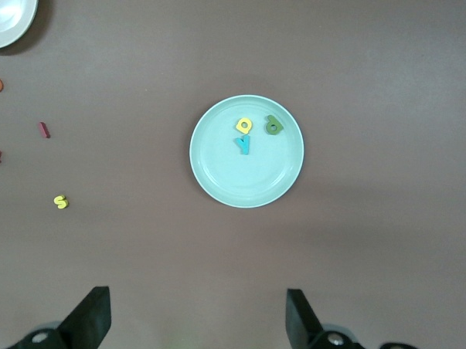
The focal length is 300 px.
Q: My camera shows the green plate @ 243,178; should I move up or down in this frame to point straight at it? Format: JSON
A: {"result": "up"}
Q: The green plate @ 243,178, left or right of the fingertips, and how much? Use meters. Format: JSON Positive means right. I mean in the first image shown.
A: {"right_m": 0.056}
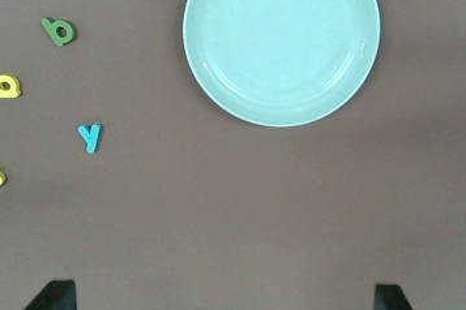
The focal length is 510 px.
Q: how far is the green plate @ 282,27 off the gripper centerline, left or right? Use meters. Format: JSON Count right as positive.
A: {"right_m": 0.035}
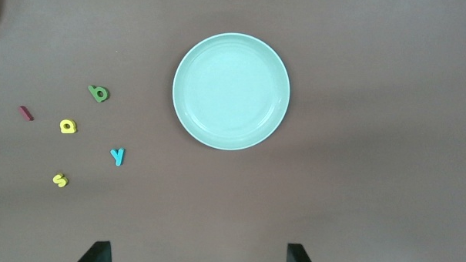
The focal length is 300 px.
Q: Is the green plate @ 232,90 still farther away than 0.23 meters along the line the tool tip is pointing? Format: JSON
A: {"result": true}
